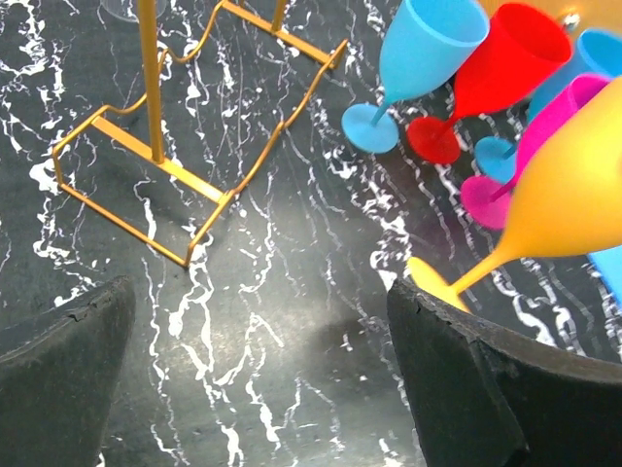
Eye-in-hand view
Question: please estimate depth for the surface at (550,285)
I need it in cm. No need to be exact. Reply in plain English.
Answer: Around 51 centimeters.

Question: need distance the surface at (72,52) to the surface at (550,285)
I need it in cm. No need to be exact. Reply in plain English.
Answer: 61 centimeters or so.

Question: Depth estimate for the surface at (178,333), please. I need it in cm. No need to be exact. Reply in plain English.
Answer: Close to 36 centimeters.

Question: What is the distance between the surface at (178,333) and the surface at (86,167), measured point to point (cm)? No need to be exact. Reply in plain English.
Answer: About 19 centimeters.

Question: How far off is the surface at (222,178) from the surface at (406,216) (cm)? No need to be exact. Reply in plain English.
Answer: It's about 21 centimeters.

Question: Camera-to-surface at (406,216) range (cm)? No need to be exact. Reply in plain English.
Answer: It's roughly 49 centimeters from the lens.

